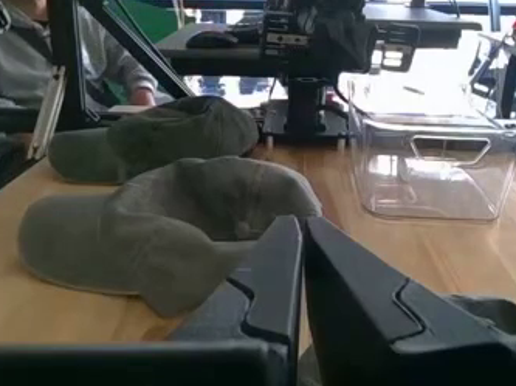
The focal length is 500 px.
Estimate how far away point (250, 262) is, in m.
0.080
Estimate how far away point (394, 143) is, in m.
0.512
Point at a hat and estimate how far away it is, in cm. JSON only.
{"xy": [152, 241], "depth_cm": 39.8}
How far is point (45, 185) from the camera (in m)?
0.607
